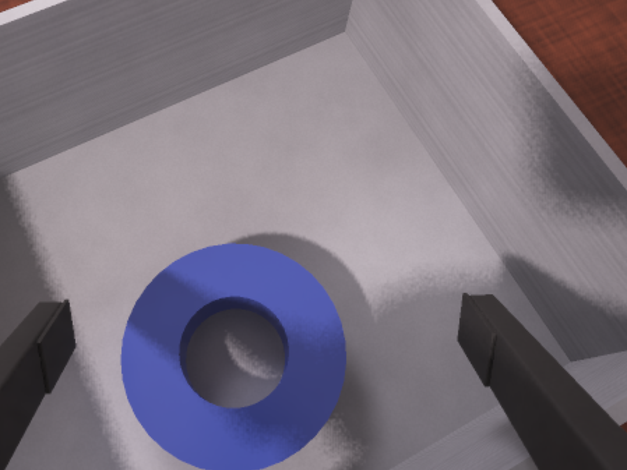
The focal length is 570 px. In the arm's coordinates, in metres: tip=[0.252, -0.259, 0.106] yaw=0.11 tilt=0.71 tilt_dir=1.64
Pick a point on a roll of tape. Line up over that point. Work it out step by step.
Roll of tape: at (172, 332)
Going straight down, the gripper lands at: (262, 345)
Offset right in the image ≈ -0.026 m
Offset up in the image ≈ 0.002 m
Image right, in the arm's axes = (cos(yaw), sin(yaw)) = (cos(0.11), sin(0.11)) = (0.994, 0.110)
Image up, in the arm's axes = (-sin(yaw), cos(yaw)) = (-0.110, 0.994)
Move = offset right · image right + offset up · image up = -0.026 · (0.994, 0.110) + 0.002 · (-0.110, 0.994) = (-0.026, -0.001) m
Target = tip + move = (0.252, -0.259) + (-0.026, -0.001) = (0.226, -0.260) m
Length of the move = √((-0.026)² + (-0.001)²) = 0.026 m
Lined up before the move (within 0.02 m)? 0.026 ≥ 0.02, so no
